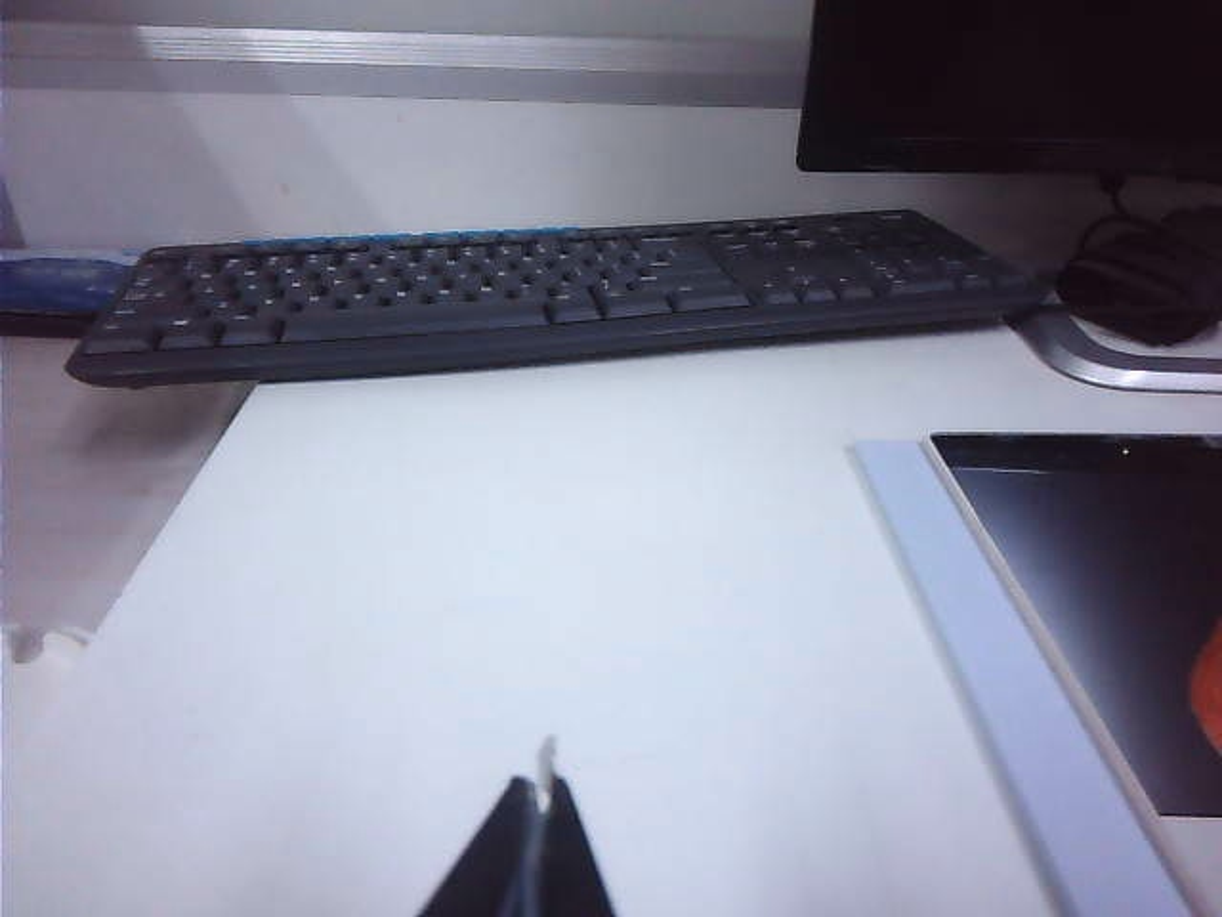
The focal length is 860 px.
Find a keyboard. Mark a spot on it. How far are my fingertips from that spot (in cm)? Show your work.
Where the fingertips would meet: at (542, 808), depth ≈ 9.5 cm
Keyboard: at (554, 285), depth ≈ 41.3 cm
Ahead = object depth - fingertip depth = 41.3 - 9.5 = 31.8 cm
Right of the fingertips ≈ -2.5 cm
Down from the fingertips ≈ -12.1 cm
Straight-line distance = √(ahead² + right² + down²) = √(31.8² + (-2.5)² + (-12.1)²) = 34.1 cm
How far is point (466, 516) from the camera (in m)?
0.293
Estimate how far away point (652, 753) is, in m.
0.213
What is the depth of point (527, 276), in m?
0.425
